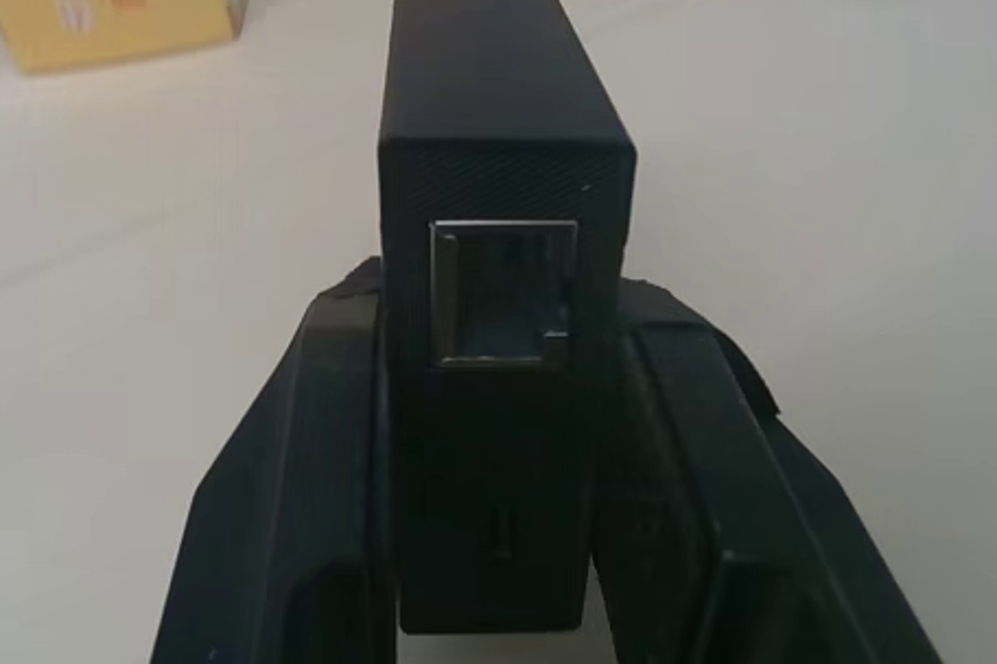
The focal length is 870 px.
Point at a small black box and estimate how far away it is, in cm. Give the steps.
Pixel: (506, 151)
Edge pixels: (388, 309), (615, 309)
Span in the image = 615 - 388 = 227 px
Physical span ≈ 1.9 cm
Depth = focal length · physical span / span in the image = 870 · 1.9 / 227 = 7.3 cm
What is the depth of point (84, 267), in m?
0.17
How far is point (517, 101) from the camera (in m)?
0.07
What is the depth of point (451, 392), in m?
0.07
